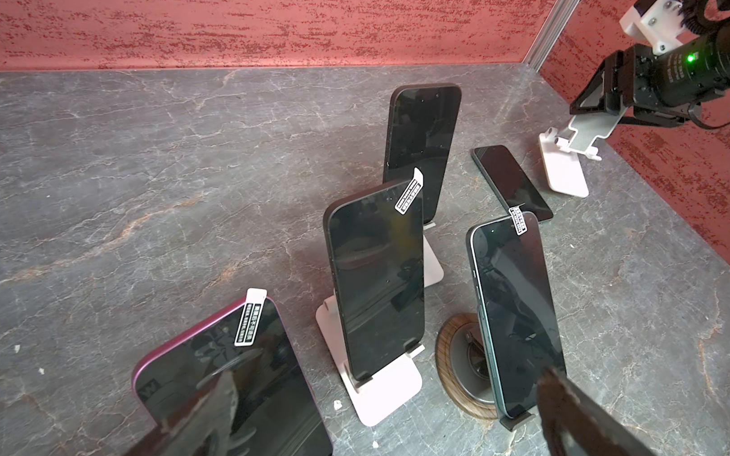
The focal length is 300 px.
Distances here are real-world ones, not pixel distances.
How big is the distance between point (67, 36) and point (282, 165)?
34.5 cm

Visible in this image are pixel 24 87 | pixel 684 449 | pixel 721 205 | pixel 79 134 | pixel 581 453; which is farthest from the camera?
pixel 721 205

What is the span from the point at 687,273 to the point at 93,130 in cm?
83.7

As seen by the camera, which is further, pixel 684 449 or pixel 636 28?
pixel 636 28

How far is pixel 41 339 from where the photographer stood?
0.897 feet

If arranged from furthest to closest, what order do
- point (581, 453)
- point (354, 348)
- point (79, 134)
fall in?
point (79, 134)
point (354, 348)
point (581, 453)

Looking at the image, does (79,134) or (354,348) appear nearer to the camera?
(354,348)

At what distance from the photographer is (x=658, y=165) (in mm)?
558

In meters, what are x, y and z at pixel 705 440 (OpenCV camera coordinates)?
(0.359, 0.209, 0.305)

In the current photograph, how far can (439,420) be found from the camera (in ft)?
0.93

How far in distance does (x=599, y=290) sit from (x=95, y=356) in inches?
21.48

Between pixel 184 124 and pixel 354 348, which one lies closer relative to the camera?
pixel 354 348

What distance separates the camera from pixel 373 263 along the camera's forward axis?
206 millimetres

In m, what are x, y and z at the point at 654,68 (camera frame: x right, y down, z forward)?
(0.320, -0.164, 0.305)

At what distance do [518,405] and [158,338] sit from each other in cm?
31.0

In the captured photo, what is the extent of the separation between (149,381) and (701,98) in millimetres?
499

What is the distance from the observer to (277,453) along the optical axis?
0.21m

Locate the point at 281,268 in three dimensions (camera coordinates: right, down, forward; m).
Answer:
(-0.088, 0.040, 0.337)

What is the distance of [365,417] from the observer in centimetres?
27.0

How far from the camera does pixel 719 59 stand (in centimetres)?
25.1

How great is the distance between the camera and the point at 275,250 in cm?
34.7

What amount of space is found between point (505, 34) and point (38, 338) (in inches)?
34.31

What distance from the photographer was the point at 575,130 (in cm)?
41.6
